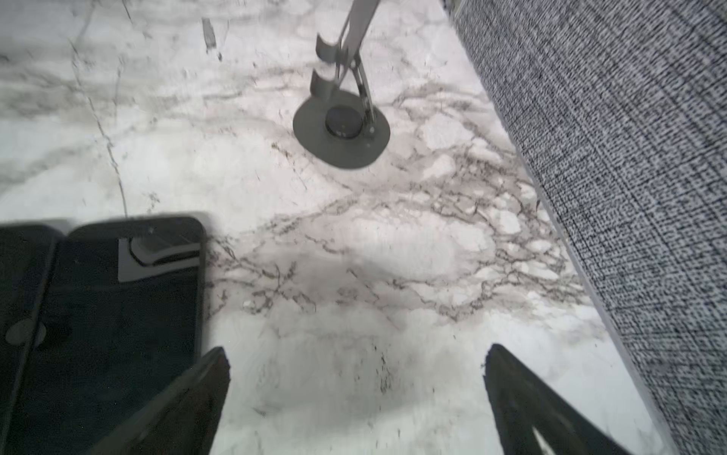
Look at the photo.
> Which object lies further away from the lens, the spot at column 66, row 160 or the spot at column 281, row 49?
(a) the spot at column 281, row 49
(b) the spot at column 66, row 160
(a)
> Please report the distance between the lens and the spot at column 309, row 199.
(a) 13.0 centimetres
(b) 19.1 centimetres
(b)
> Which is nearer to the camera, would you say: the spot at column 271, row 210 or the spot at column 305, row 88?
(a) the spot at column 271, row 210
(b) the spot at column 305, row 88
(a)
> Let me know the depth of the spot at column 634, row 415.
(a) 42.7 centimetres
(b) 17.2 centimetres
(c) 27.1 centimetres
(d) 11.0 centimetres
(b)
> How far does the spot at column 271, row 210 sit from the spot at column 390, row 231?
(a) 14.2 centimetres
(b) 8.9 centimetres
(b)
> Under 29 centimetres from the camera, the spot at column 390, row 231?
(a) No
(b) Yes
(b)
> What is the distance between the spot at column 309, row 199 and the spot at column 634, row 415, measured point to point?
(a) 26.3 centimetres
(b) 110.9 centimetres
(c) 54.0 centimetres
(a)
